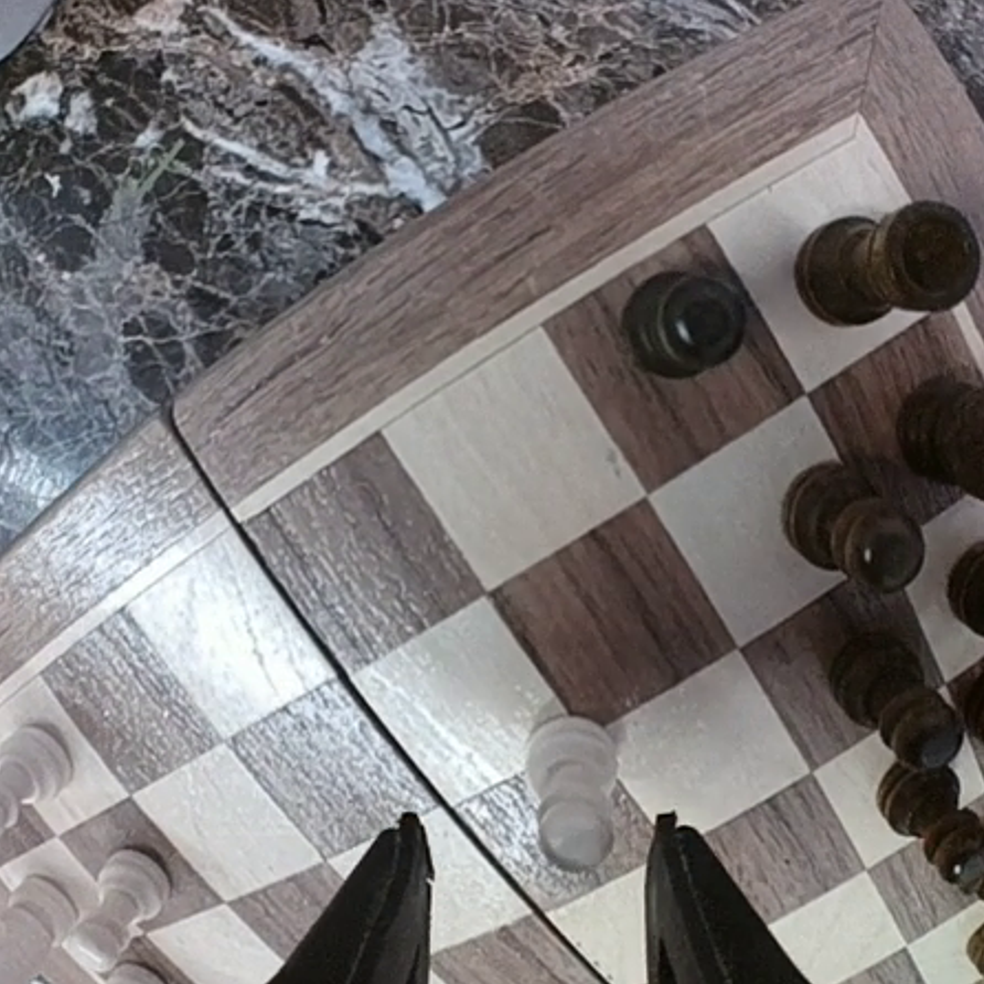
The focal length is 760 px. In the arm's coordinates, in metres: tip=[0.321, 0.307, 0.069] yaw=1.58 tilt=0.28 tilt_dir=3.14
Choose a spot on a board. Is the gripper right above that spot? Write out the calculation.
Board: pixel (426, 530)
Going straight down, the gripper lands at: (538, 837)
Offset right in the picture ≈ -0.017 m
Offset up in the picture ≈ 0.039 m
Picture right, in the arm's axes = (cos(yaw), sin(yaw)) = (cos(1.58), sin(1.58)) = (-0.009, 1.000)
Picture up, in the arm's axes = (-sin(yaw), cos(yaw)) = (-1.000, -0.009)
Move = offset right × picture right + offset up × picture up = -0.017 × (-0.009, 1.000) + 0.039 × (-1.000, -0.009) = (-0.039, -0.017) m
New position = tip + move = (0.321, 0.307) + (-0.039, -0.017) = (0.282, 0.290) m
Distance to move = √((-0.039)² + (-0.017)²) = 0.043 m
Lined up (within 0.02 m)? 0.043 ≥ 0.02, so no
